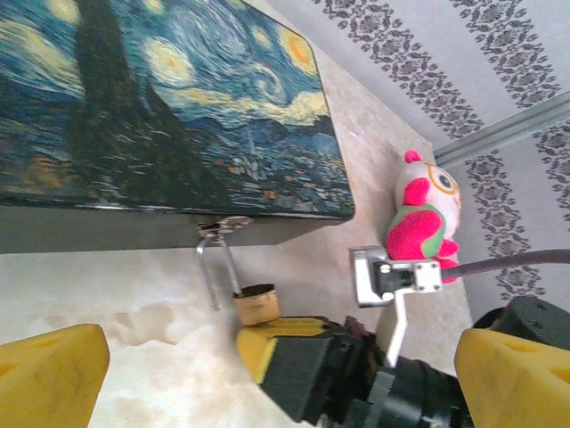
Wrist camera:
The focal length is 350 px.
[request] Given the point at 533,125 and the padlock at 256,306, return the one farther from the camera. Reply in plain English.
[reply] For the point at 533,125 versus the padlock at 256,306, the deeper object is the point at 533,125.
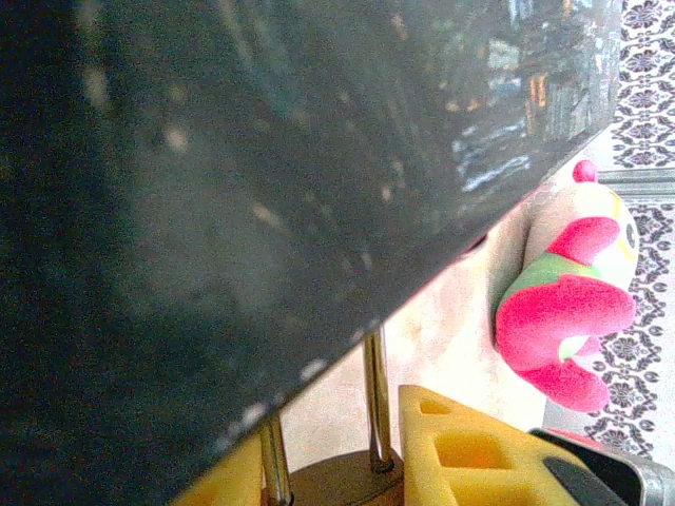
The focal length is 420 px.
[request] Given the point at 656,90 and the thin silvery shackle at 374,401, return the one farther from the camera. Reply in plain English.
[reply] For the point at 656,90 versus the thin silvery shackle at 374,401, the deeper object is the point at 656,90.
